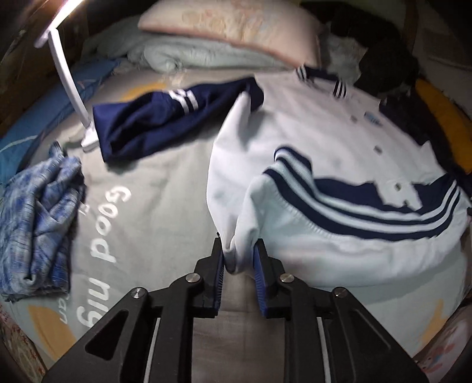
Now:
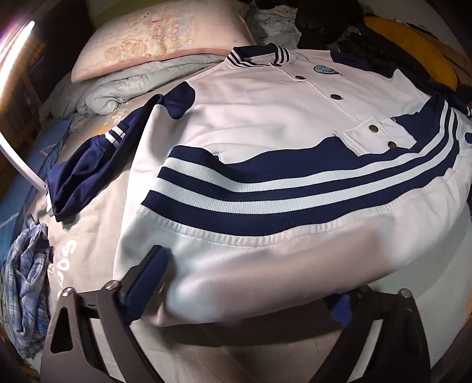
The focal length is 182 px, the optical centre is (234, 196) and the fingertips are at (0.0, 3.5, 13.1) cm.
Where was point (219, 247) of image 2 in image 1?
[307, 229]
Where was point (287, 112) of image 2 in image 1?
[344, 149]
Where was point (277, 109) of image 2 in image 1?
[337, 143]
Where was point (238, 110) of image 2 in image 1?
[307, 130]
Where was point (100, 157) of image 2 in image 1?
[168, 114]
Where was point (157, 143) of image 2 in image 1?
[241, 129]
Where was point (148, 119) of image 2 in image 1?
[234, 103]
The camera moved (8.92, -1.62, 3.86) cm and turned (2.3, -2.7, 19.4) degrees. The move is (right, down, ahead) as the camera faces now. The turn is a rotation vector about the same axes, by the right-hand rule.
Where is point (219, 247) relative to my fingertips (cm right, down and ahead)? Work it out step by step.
Match in image 1: (307, 229)
Lens distortion: small
With the camera's turn undone = (307, 229) rotated by (-2.3, 2.7, -19.4) degrees = (326, 209)
Shift in x = 326 − 219 = 107 px
Pixels from centre = 326 − 234 = 92 px
Depth = (focal length × move right − pixels from centre × move ahead) ÷ shift = (182 × 8.92 − 92 × 3.86) ÷ 107 = (1623.44 − 355.12) ÷ 107 = 1268.32 ÷ 107 = 11.9 cm
Right of the camera = (x − centre x) × depth ÷ focal length = (219 − 234) × 11.9 ÷ 182 = -1.0 cm
Down from the camera = (y − centre y) × depth ÷ focal length = (247 − 196) × 11.9 ÷ 182 = 3.3 cm
Offset = (right, down, depth) − fingertips = (-1.0, 3.3, 11.9) − (0.0, 3.5, 13.1) = (-1.0, -0.2, -1.2) cm
Between the fingers? yes
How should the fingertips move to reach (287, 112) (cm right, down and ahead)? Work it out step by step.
Match in image 1: (344, 149)
Lens distortion: too large to triangulate
Depth ≈ 21.1 cm
Right of the camera ≈ 6.8 cm
Down from the camera ≈ -11.0 cm
Offset = (right, down, depth) − fingertips = (6.8, -11.0, 21.1) − (0.0, 3.5, 13.1) = (6.8, -14.5, 8.0) cm
Between the fingers? no
